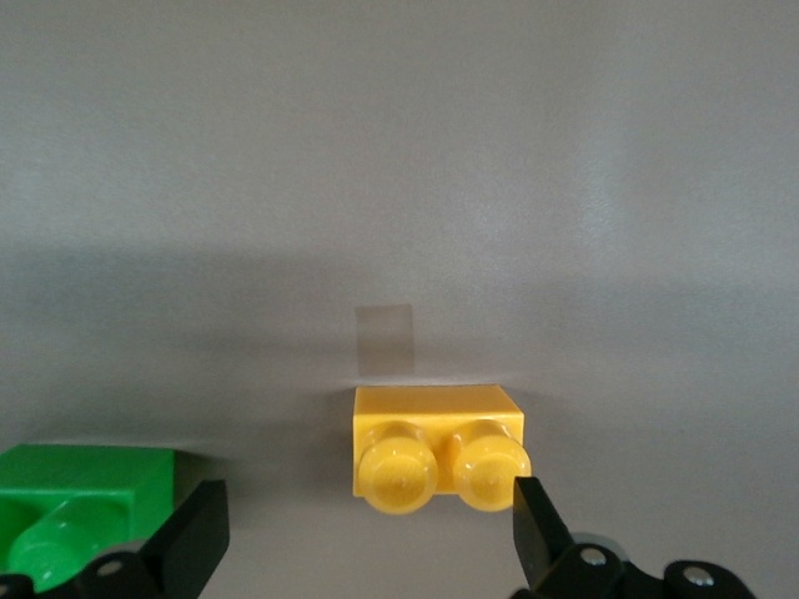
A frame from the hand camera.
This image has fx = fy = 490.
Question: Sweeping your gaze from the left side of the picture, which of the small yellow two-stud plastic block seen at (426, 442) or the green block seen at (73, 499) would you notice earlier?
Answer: the green block

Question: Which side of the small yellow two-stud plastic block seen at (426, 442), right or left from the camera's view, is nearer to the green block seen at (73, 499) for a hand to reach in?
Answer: left

